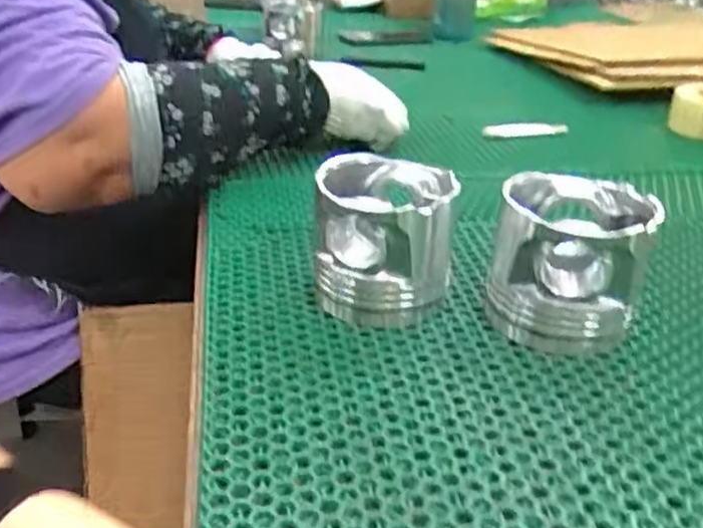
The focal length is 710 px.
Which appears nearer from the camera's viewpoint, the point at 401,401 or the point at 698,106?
the point at 401,401

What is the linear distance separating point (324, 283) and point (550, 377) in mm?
159

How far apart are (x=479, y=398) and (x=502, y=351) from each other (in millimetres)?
51

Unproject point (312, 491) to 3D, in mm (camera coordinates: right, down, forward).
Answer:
(-19, 111, 348)

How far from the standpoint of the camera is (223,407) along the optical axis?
0.399 meters

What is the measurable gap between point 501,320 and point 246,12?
0.882 metres

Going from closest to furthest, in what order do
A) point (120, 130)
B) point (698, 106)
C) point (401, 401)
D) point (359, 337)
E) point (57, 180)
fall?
point (401, 401) < point (359, 337) < point (120, 130) < point (57, 180) < point (698, 106)

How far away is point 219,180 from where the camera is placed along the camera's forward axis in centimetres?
66.4

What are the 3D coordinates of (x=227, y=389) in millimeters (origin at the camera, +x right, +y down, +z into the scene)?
(-73, 74, 413)

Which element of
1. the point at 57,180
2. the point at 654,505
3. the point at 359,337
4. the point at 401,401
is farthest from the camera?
the point at 57,180

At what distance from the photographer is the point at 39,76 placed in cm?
54.9

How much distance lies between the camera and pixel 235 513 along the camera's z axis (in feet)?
1.092

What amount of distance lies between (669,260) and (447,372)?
24.1 centimetres

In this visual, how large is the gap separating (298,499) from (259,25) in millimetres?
1027

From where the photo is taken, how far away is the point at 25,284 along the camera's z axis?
2.385ft

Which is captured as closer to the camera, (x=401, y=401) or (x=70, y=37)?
(x=401, y=401)

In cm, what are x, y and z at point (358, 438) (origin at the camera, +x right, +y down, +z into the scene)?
(0.4, 9.4, 38.5)

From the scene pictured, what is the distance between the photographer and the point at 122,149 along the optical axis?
55.1 centimetres

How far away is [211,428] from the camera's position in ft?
1.251

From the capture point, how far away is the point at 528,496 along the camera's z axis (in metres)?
0.355

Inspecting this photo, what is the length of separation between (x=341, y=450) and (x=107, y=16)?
45.6 centimetres

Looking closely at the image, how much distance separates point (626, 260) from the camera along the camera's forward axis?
434 millimetres
